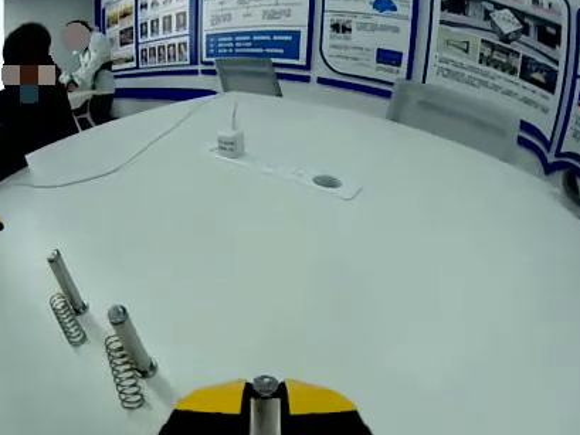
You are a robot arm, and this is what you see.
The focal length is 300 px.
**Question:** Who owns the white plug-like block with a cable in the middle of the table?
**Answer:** Can't tell from the photo

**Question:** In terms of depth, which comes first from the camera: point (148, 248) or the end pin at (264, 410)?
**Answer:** the end pin at (264, 410)

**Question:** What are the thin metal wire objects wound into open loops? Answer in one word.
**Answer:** Springs

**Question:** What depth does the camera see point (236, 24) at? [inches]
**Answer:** 86.7 in

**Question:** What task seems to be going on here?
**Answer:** A gripper seems to be picking up or placing small metal parts on a table.

